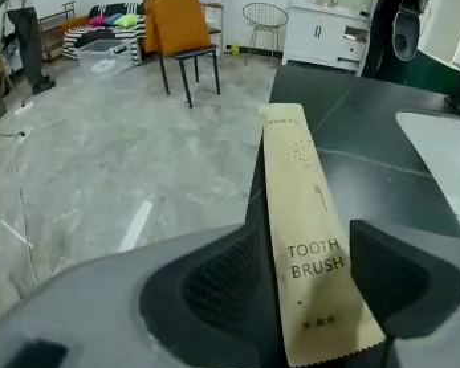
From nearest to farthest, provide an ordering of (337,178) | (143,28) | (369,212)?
1. (369,212)
2. (337,178)
3. (143,28)

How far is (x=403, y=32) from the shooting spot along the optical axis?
94.6 centimetres

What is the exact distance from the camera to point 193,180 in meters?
1.178

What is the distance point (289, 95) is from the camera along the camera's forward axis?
9.90 inches

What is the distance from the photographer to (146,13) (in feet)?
3.731

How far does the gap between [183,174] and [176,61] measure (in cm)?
176.6

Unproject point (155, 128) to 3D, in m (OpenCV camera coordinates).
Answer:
(-0.556, -0.382, 1.492)

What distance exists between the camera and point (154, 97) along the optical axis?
1746 mm

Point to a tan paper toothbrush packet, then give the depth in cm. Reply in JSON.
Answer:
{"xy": [302, 243], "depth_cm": 12.2}

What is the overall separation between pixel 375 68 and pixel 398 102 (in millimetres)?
1862

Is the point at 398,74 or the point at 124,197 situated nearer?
the point at 124,197

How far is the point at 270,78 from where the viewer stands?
1871 millimetres

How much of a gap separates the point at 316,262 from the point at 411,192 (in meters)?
0.121

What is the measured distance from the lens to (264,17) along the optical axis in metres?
1.928

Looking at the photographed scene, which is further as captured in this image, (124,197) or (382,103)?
(124,197)

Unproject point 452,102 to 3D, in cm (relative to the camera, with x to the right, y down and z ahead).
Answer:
(43.5, -13.7, 21.2)

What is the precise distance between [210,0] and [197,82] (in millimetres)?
1084

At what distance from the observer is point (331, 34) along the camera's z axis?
1.501m
